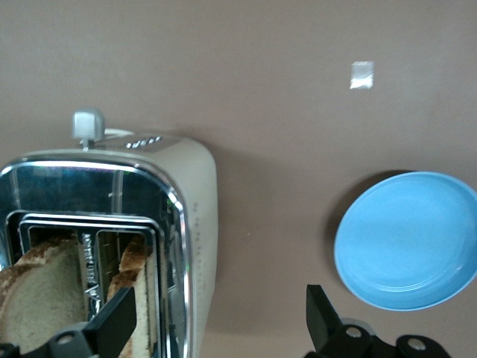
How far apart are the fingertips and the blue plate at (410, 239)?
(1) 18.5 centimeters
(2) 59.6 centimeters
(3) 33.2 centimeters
3
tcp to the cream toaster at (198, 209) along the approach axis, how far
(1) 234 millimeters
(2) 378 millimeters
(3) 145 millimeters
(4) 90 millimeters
4
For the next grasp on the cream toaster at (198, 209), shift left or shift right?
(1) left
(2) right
1
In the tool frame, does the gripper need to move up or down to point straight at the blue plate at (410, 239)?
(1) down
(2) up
1
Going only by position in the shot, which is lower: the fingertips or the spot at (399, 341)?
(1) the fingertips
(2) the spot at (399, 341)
2
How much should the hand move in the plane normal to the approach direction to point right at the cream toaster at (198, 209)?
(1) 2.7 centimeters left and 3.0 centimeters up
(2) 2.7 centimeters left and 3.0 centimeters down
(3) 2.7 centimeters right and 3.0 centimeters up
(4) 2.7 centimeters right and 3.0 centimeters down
1
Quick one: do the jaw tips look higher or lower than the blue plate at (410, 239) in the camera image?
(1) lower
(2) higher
1
